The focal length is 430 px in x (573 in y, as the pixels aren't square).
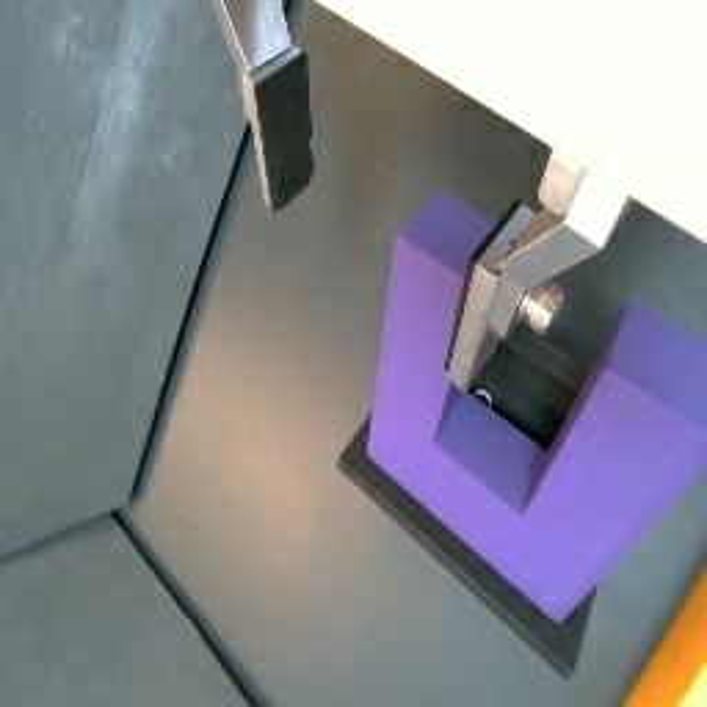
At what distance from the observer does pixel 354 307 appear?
0.255m

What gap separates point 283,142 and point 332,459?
0.150m

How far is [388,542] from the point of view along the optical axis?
0.802ft

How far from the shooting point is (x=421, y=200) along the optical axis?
238 millimetres

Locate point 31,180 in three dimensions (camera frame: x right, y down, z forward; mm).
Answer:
(-190, -78, 258)

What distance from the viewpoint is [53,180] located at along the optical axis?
0.857 ft

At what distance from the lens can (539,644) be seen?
6.96 inches

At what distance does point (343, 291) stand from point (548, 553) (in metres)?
0.149

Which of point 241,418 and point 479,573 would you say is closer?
point 479,573

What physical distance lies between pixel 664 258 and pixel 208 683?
0.316m

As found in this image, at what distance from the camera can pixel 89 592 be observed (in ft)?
1.004

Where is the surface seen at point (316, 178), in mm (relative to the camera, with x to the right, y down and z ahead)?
(-18, -81, 267)

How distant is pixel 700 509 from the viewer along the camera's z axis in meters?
0.185

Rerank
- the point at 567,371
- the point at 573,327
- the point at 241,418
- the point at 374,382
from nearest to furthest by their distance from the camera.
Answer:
1. the point at 567,371
2. the point at 573,327
3. the point at 374,382
4. the point at 241,418

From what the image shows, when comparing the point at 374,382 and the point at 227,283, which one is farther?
the point at 227,283

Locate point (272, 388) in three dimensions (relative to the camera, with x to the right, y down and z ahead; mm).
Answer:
(-48, 17, 279)

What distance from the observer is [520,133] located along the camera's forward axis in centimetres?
21.8

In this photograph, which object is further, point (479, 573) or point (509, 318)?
point (479, 573)

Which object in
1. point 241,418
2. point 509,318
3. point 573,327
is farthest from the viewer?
point 241,418

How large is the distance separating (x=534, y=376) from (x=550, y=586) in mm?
71

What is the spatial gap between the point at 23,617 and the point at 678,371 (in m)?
0.388

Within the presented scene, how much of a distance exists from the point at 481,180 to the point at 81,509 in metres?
0.320

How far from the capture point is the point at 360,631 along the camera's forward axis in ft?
0.823
